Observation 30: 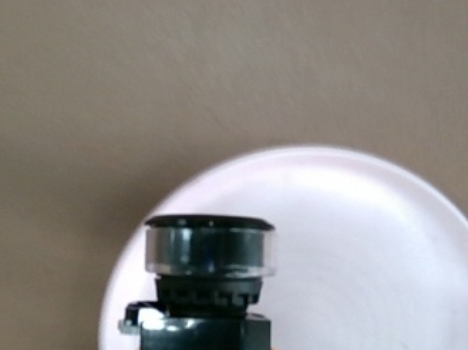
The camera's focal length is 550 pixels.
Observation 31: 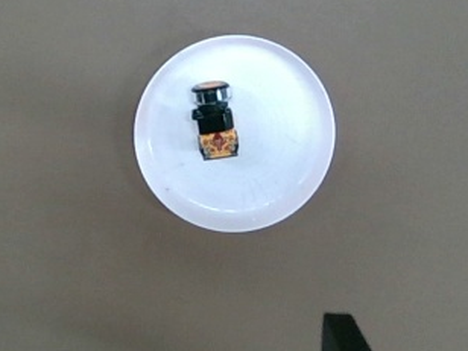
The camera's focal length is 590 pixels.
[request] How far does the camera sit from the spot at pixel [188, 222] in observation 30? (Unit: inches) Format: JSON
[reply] {"value_in": 5.1}
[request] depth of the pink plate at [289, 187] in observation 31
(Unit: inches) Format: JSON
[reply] {"value_in": 22.4}
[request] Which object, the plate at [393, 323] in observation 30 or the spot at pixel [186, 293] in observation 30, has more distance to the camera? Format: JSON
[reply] {"value": "plate at [393, 323] in observation 30"}
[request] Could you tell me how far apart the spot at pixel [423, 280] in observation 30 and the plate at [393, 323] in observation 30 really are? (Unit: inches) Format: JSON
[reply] {"value_in": 1.0}
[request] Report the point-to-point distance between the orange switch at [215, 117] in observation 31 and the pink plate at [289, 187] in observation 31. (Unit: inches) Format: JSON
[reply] {"value_in": 4.1}
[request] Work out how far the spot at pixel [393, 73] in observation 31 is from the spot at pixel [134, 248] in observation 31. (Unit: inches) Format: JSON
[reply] {"value_in": 11.7}
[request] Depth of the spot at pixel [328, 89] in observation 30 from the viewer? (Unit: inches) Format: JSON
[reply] {"value_in": 9.8}
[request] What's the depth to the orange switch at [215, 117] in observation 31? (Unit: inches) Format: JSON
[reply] {"value_in": 20.6}
